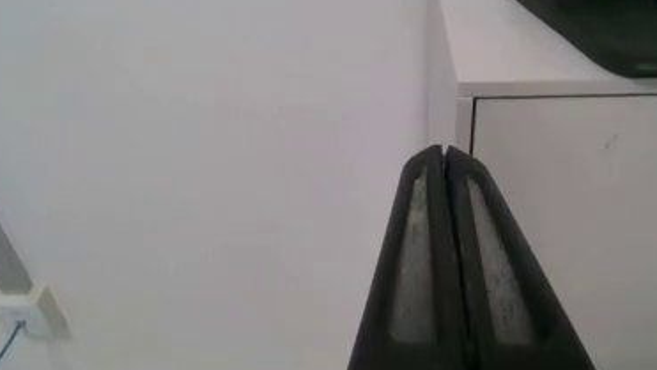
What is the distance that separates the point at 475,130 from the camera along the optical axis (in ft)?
1.165

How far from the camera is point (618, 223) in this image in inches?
15.65

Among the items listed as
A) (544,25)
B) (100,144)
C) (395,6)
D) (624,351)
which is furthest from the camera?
(100,144)

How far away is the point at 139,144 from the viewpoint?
73.9cm

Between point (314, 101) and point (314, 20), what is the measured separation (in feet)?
0.317

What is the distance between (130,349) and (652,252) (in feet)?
2.716

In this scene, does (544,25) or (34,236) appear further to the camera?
(34,236)

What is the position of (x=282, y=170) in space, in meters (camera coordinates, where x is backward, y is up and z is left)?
(-0.745, 0.018, 0.058)

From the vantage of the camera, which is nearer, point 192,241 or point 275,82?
point 275,82

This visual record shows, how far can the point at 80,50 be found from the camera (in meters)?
0.674

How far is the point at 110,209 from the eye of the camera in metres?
0.802

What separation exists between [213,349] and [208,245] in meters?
0.232

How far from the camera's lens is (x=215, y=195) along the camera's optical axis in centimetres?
77.7

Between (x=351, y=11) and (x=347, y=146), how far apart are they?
0.167m

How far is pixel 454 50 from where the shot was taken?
37.1 centimetres

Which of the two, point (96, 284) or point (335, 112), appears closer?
point (335, 112)

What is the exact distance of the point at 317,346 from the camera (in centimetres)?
94.7

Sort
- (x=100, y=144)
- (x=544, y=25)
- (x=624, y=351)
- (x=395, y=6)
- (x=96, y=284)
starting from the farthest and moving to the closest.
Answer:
(x=96, y=284)
(x=100, y=144)
(x=395, y=6)
(x=624, y=351)
(x=544, y=25)

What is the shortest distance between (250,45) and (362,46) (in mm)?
124

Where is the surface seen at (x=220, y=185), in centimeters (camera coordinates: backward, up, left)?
(-76.7, 0.0, 13.8)

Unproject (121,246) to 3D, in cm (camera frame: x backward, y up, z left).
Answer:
(-84.0, -8.7, 28.7)

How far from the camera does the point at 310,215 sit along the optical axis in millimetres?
784

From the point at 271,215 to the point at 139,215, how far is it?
0.178 meters
